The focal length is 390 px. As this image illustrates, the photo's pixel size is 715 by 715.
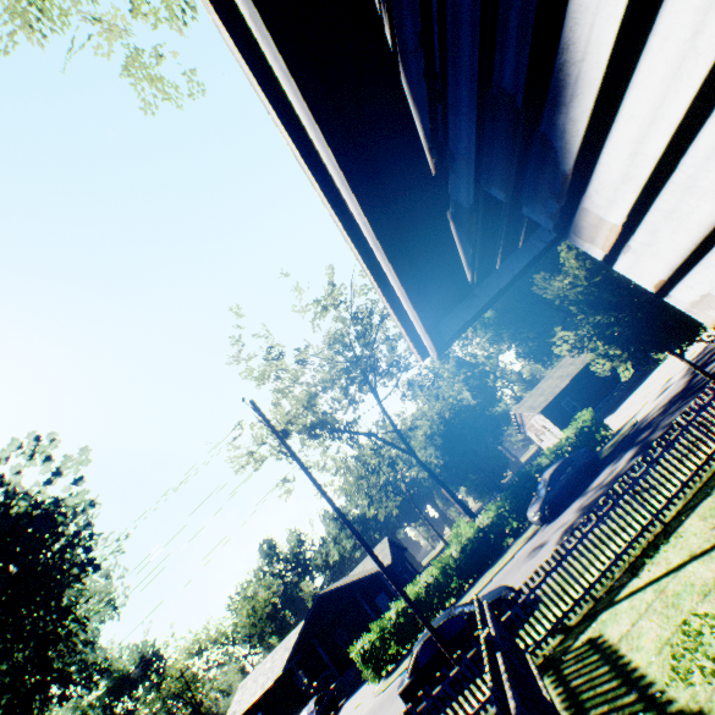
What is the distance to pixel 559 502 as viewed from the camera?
19.8 metres

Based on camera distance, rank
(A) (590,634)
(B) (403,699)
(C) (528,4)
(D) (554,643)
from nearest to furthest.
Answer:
(C) (528,4) → (A) (590,634) → (D) (554,643) → (B) (403,699)

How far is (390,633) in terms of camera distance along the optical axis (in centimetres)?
2378

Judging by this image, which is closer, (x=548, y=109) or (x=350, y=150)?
(x=548, y=109)

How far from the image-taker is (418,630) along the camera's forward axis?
2323cm

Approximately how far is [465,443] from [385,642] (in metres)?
42.7

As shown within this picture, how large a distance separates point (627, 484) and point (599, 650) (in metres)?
4.11

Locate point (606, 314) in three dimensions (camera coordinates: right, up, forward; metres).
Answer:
(8.19, 1.41, 12.60)

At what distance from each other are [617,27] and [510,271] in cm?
192

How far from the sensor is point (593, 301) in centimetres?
1314

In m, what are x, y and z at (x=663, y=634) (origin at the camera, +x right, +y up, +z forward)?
(5.08, -4.60, 6.31)

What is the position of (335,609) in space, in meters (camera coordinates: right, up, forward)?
(-1.77, -20.99, 32.53)

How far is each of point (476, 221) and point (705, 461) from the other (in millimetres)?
11538

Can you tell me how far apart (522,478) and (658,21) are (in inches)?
1096

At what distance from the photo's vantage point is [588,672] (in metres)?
7.15

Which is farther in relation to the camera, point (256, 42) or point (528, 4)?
point (256, 42)

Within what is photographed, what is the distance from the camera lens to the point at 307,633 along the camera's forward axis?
1275 inches

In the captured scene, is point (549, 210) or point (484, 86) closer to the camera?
point (484, 86)

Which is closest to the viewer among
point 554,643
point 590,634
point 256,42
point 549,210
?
point 256,42

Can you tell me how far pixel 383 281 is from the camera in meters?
2.37

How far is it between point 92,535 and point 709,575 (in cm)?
1918

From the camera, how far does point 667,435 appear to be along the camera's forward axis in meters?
10.1

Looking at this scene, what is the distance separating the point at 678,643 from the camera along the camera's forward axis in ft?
18.9
